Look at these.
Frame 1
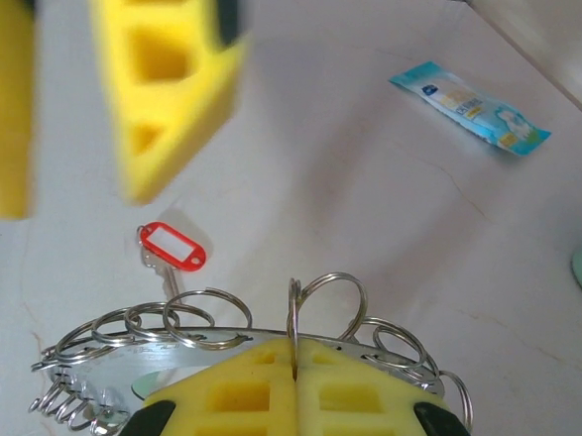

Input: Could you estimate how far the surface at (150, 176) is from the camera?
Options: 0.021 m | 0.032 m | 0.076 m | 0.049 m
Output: 0.076 m
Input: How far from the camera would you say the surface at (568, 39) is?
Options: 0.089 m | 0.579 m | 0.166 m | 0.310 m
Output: 0.579 m
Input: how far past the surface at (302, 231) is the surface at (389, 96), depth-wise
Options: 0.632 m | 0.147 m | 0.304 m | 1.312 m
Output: 0.147 m
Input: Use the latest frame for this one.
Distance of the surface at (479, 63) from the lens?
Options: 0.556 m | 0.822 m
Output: 0.556 m
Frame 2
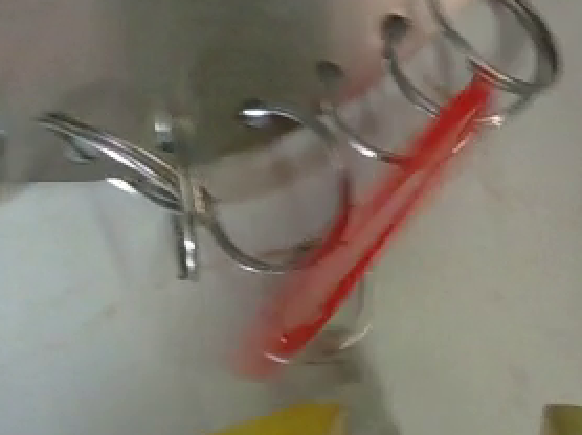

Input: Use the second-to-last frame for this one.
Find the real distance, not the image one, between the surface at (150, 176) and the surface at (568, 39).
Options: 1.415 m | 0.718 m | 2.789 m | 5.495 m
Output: 0.718 m
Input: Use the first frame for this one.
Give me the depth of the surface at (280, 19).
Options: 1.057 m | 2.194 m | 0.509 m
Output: 0.509 m
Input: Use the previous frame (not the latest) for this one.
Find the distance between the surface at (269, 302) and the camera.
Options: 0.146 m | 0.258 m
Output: 0.258 m
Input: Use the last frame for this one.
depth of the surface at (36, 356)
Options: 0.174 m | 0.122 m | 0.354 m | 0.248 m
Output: 0.122 m
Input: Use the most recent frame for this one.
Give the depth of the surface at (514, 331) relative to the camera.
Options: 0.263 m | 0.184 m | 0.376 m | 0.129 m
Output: 0.129 m
